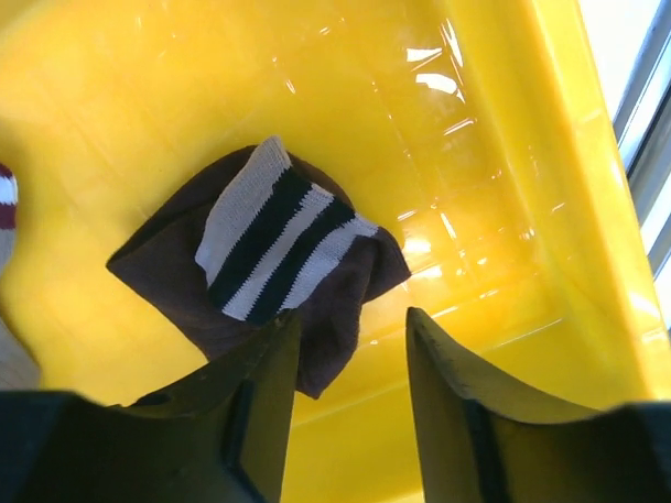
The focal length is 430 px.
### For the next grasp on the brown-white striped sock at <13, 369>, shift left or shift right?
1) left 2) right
1)

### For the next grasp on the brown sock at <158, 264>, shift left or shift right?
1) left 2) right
1)

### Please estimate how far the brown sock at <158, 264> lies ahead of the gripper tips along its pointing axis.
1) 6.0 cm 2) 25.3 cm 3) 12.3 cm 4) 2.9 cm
4)

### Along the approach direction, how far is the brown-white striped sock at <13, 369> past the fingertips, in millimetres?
13 mm

